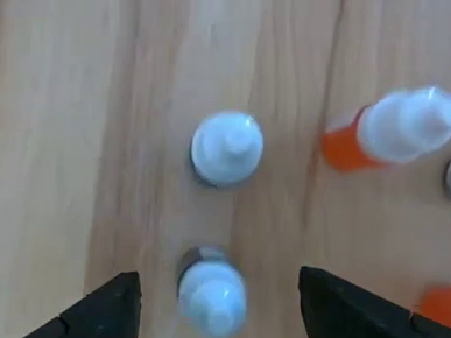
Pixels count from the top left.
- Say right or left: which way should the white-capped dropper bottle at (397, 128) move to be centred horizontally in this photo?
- left
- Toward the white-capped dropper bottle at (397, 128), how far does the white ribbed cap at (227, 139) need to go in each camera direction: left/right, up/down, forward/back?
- 0.042 m to the right, 0.004 m up and 0.007 m forward
